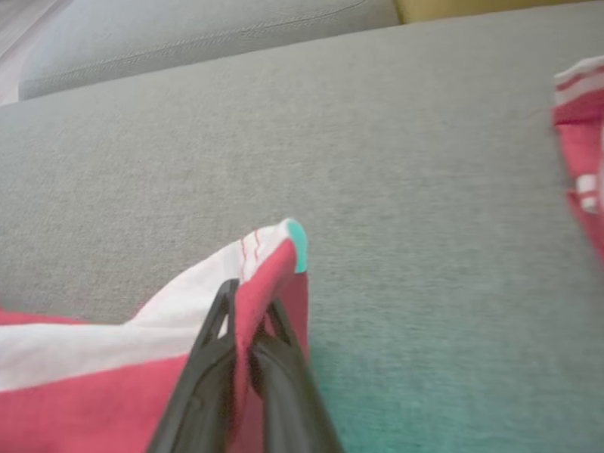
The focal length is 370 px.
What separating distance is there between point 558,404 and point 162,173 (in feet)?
0.678

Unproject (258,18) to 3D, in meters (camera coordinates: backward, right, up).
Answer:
(-0.475, -0.055, 0.255)

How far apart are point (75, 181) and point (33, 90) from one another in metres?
0.407

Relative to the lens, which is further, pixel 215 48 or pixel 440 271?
pixel 215 48

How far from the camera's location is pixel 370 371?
13.3cm

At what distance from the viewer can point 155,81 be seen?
319 millimetres

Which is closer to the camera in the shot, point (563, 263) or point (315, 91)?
point (563, 263)

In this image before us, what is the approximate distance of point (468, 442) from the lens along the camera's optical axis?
0.118 meters

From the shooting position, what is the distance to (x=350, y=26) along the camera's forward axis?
1.576ft

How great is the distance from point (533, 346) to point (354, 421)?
6.6 cm

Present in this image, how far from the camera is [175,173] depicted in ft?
0.698

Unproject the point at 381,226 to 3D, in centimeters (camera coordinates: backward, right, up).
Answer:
(-17.2, 3.4, 0.0)

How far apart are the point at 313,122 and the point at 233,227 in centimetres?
8.9

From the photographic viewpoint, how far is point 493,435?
4.68 inches

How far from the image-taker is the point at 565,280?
5.90 inches

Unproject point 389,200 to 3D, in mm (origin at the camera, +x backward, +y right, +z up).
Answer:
(-182, 39, 11)

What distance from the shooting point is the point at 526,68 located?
24.9 cm

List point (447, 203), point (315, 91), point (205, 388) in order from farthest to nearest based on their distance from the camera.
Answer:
point (315, 91) → point (447, 203) → point (205, 388)

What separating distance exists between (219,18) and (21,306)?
0.438m

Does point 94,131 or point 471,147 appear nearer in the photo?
point 471,147

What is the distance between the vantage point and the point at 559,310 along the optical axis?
142 millimetres

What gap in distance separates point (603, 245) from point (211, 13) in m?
0.490

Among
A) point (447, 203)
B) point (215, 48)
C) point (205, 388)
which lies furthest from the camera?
point (215, 48)
